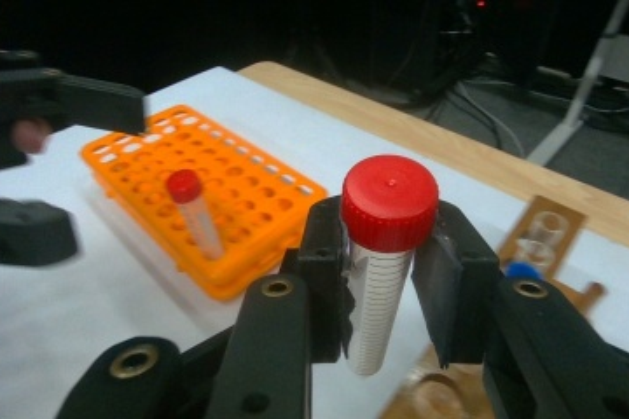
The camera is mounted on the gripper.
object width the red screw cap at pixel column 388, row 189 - 1.8 cm
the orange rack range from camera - 33.3 cm
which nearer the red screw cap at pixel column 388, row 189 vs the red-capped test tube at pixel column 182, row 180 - the red screw cap
